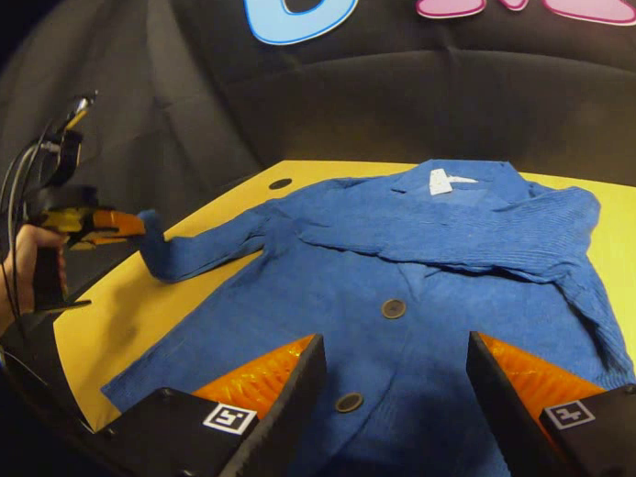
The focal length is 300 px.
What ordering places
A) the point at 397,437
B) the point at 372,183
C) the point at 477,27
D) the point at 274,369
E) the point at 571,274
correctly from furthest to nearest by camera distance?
the point at 372,183, the point at 477,27, the point at 571,274, the point at 397,437, the point at 274,369

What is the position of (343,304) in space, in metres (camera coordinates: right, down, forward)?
(0.024, 0.074, 0.285)

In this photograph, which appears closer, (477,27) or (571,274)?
(571,274)

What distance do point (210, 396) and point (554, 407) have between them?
0.116 metres

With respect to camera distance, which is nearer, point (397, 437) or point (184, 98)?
point (397, 437)

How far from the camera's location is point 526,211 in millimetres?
283

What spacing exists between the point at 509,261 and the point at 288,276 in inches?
9.68

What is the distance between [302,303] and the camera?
11.93 inches

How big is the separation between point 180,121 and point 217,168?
0.720ft

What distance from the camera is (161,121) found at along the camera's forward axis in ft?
2.478

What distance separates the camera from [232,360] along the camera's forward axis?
0.828ft

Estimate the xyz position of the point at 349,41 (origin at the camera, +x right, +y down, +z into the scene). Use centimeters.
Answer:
(3.1, -42.5, 44.5)

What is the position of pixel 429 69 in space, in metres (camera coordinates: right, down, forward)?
(0.173, -0.332, 0.399)

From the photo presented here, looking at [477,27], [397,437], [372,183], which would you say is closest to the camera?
[397,437]

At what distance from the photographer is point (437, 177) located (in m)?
0.463

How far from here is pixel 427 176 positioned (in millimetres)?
473

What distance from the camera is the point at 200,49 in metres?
0.663

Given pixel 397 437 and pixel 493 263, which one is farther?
pixel 493 263

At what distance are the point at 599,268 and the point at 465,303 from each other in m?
0.165

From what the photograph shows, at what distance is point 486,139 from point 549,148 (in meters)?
0.115

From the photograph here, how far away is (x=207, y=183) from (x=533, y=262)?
0.932 metres

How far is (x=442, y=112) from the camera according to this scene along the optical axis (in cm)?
44.3

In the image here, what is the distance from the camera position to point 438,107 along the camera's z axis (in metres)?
0.443
